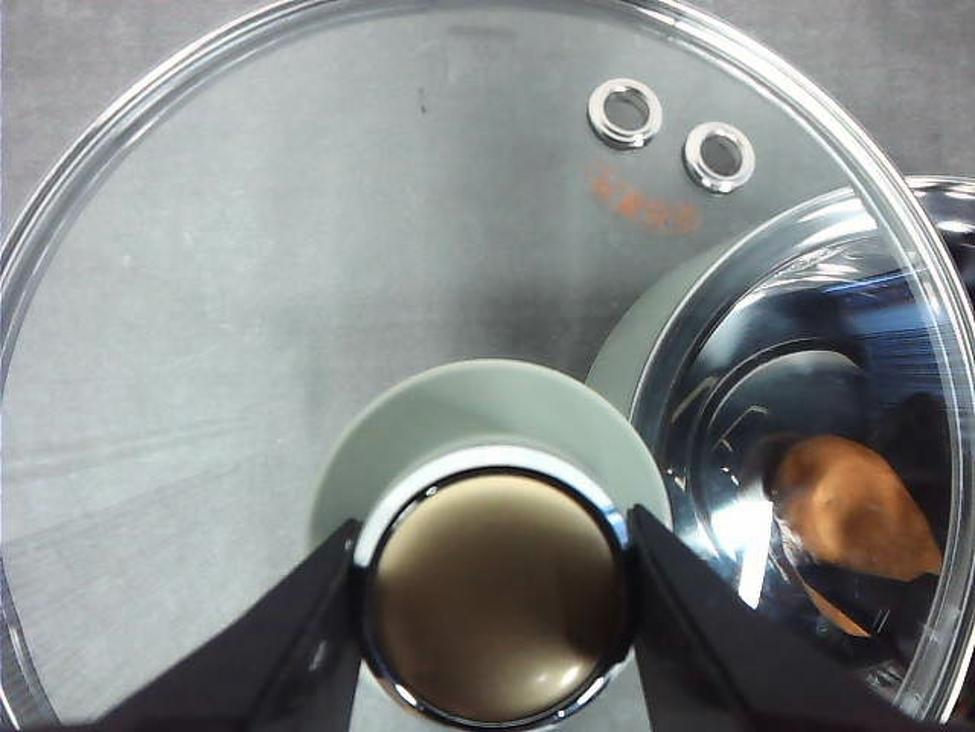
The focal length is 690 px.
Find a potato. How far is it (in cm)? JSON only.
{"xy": [853, 511], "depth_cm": 31.8}
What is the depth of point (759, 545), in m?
0.326
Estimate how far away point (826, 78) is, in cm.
41.2
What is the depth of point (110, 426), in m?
0.395
